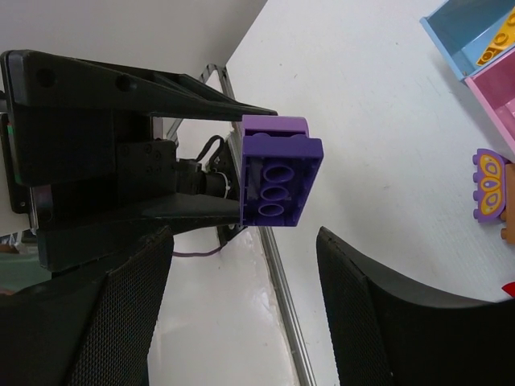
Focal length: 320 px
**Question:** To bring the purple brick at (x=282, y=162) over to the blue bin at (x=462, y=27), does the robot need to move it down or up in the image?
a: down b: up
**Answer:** b

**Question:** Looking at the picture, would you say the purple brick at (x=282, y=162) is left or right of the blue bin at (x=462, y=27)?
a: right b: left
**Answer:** b

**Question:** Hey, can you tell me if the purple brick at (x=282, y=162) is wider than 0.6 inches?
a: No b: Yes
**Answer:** b

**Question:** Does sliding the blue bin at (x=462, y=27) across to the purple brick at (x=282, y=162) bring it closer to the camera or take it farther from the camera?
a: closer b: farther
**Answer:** a

